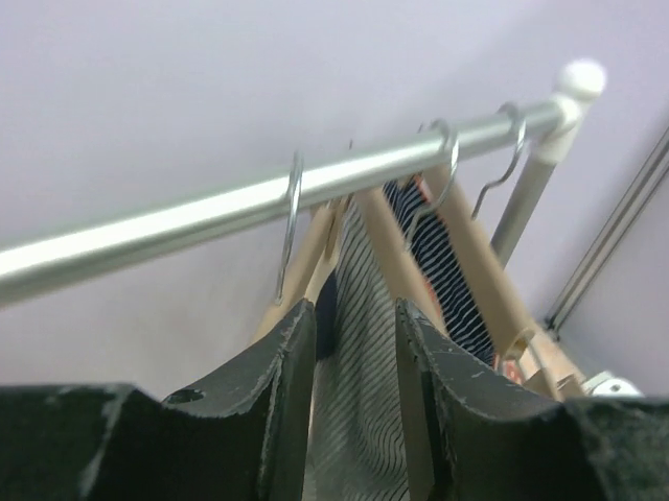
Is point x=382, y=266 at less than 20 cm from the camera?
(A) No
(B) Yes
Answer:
(A)
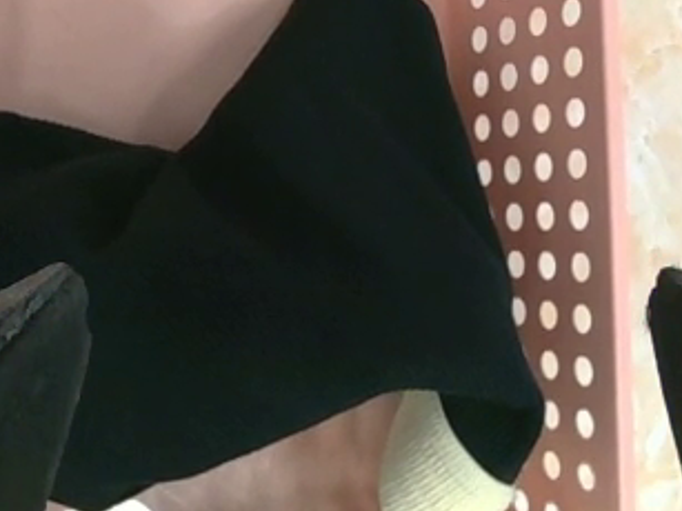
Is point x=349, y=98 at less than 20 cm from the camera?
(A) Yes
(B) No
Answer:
(B)
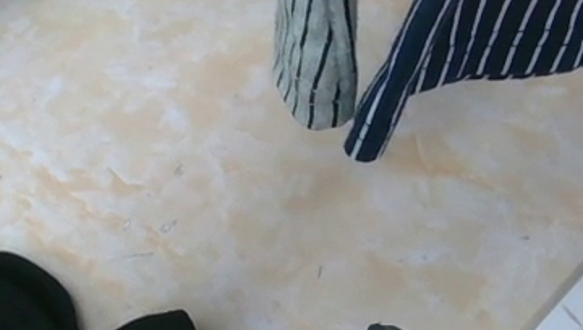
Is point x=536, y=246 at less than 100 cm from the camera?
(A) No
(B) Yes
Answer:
(B)
